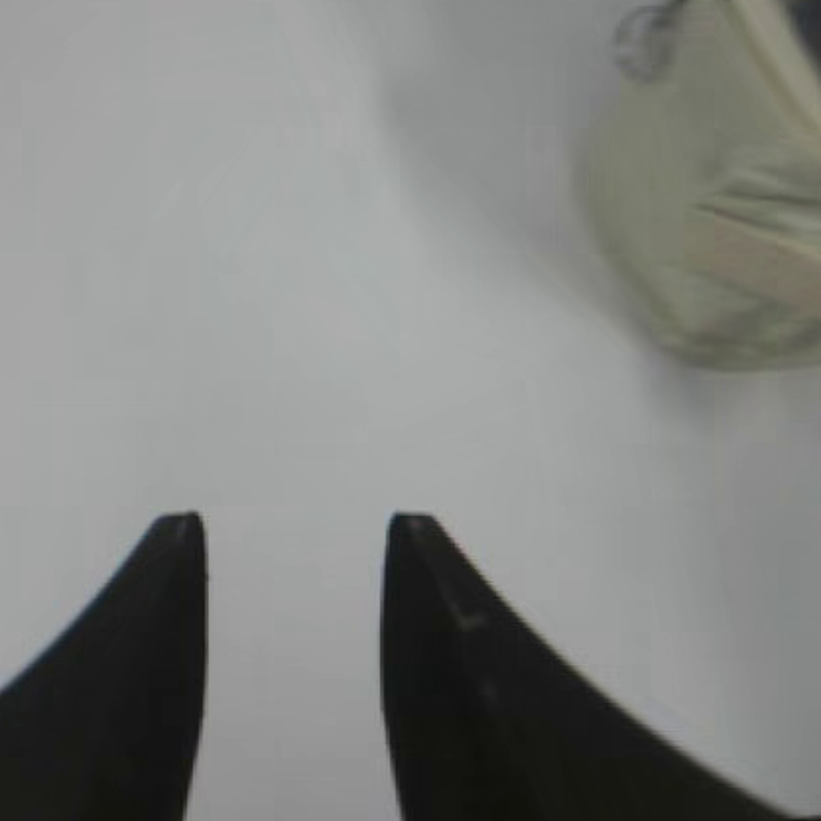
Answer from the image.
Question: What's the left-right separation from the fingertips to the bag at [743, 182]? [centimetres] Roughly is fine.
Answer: 17 centimetres to the right.

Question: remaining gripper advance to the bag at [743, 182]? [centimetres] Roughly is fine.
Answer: 25 centimetres.

